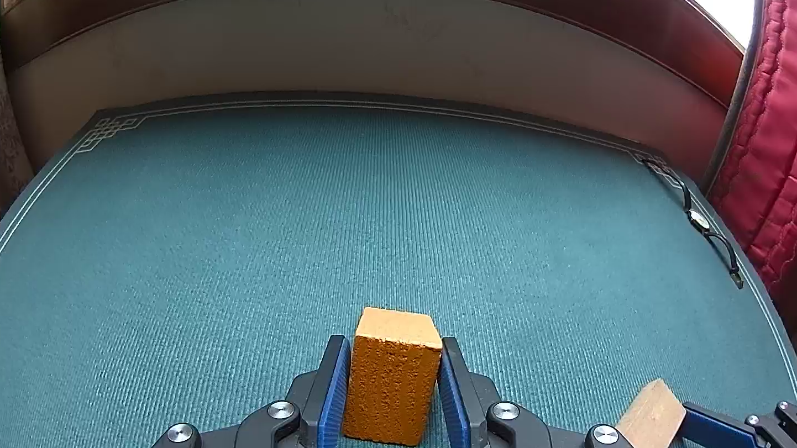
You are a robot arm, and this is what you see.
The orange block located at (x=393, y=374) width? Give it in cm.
roughly 2.8 cm

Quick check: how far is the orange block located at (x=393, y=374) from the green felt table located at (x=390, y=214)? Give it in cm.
roughly 10.8 cm

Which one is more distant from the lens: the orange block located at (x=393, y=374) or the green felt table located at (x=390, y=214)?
the green felt table

